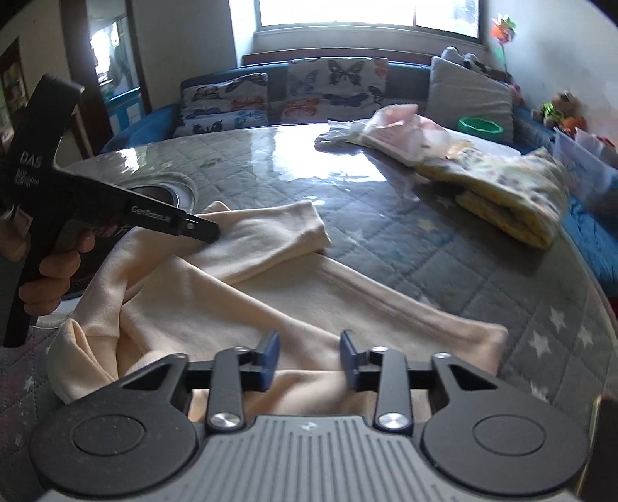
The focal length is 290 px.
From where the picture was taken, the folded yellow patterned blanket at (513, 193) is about 23.6cm away.
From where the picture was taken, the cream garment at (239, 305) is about 19.5cm away.
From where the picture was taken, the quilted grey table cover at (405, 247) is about 25.0cm away.
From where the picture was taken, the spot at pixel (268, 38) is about 187.2cm away.
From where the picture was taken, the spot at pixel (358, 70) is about 141.7cm away.
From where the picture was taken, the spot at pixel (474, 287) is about 21.0cm away.
